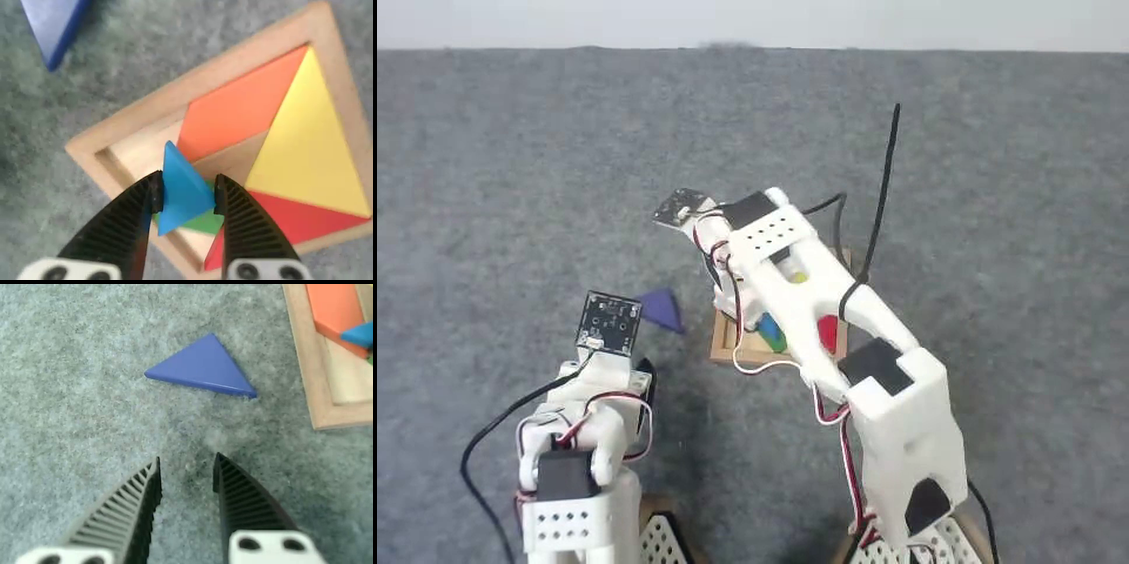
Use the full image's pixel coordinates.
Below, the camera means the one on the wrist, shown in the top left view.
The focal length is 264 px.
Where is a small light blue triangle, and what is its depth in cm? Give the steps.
Position in the image: (180, 189)
Endpoints: (164, 188), (213, 191)
Size in the image = √((213 − 164)² + (191 − 188)²) = 49 px
True size ≈ 2.2 cm
Distance = focal length × true size ÷ size in the image = 264 × 2.2 ÷ 49 = 11.9 cm
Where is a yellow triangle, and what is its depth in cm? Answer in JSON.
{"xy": [309, 157], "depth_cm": 12.4}
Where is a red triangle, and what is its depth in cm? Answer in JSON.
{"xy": [291, 219], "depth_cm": 14.0}
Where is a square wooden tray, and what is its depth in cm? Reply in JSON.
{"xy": [175, 99], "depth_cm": 11.4}
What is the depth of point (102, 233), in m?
0.09
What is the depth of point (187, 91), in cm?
11.2
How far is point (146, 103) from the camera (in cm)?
11.5
